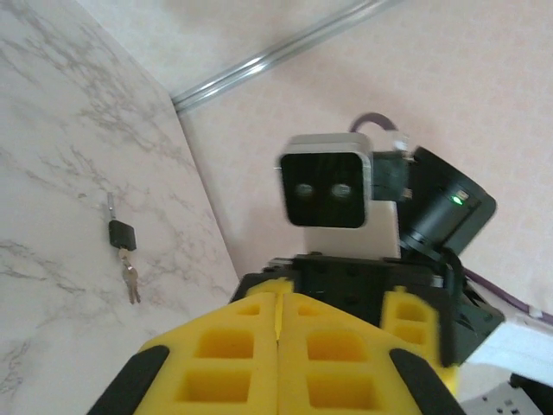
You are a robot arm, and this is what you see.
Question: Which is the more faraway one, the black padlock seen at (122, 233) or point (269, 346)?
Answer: The black padlock seen at (122, 233)

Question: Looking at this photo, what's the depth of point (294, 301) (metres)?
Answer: Approximately 0.084 metres

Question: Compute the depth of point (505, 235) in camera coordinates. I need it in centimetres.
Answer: Approximately 69.5 centimetres

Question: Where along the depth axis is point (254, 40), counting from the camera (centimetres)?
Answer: Approximately 79.9 centimetres

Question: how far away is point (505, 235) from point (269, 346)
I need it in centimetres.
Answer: Approximately 79.2 centimetres

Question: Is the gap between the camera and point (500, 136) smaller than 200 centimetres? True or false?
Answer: True

